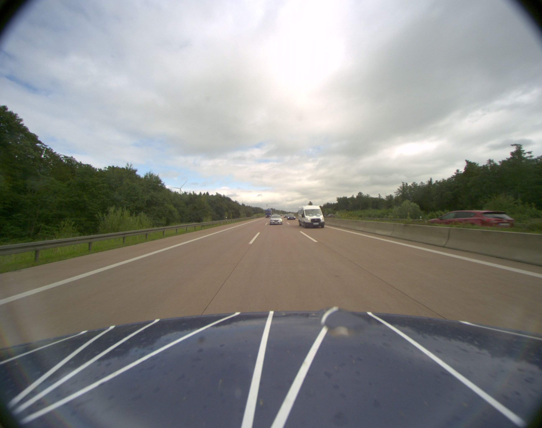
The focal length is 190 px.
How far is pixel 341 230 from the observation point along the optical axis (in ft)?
55.0

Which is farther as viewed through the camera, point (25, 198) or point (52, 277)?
point (25, 198)

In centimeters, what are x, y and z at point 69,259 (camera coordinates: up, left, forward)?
(-185, 856, 805)

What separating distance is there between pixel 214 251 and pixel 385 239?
9.36 m

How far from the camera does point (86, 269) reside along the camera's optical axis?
21.0ft

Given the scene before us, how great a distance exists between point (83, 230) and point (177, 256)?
37.4 m

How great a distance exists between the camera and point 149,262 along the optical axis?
7025mm

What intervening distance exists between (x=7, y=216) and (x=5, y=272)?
5252 cm

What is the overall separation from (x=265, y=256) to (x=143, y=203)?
41843 millimetres

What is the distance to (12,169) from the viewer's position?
3635cm

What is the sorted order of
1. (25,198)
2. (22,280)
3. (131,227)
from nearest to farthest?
(22,280), (131,227), (25,198)

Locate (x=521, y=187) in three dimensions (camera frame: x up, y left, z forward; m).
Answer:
(9.58, -84.30, 64.32)

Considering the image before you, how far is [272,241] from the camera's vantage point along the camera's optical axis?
1132cm

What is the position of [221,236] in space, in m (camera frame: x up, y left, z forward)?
(-1.59, 3.87, 14.67)

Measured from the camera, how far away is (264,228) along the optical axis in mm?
20789

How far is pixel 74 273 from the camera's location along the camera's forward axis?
5.94 metres

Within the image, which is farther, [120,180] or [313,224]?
[120,180]

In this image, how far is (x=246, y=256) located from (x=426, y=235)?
8.21m

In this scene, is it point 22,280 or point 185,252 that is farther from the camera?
point 185,252

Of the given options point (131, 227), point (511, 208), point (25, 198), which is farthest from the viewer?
point (511, 208)

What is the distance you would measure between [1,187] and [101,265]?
39729 mm

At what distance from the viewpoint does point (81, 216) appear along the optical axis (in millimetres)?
33175

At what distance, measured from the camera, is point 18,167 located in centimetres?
3783
